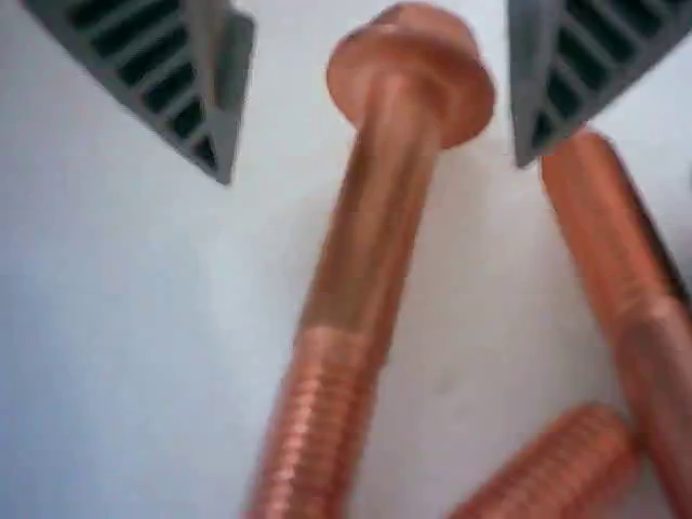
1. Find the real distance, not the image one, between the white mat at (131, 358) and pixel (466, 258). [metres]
0.111
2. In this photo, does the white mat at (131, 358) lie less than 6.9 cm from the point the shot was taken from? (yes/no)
no
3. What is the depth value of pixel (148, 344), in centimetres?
15.7
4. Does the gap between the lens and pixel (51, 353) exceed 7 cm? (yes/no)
yes
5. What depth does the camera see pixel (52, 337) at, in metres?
0.156
